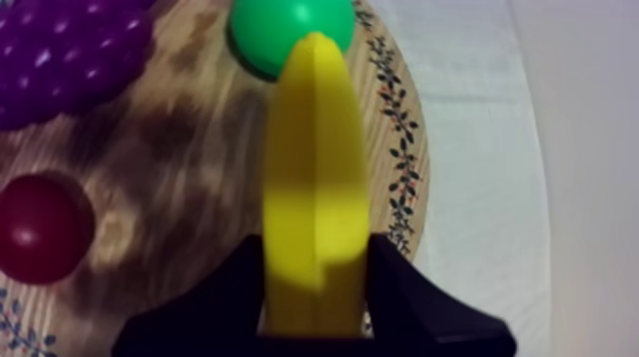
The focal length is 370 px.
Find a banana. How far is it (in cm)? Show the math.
Pixel: (314, 142)
Edge pixels: (263, 186), (366, 184)
Size in pixels = sqrt((366 - 263)^2 + (186 - 184)^2) = 103 px
True size: about 3.4 cm
Depth = focal length * true size / size in pixels = 370 * 3.4 / 103 = 12.2 cm
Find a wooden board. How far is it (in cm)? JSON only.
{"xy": [171, 199], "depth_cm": 17.3}
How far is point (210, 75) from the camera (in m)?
0.188
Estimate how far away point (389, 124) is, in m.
0.235
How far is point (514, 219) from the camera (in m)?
0.315
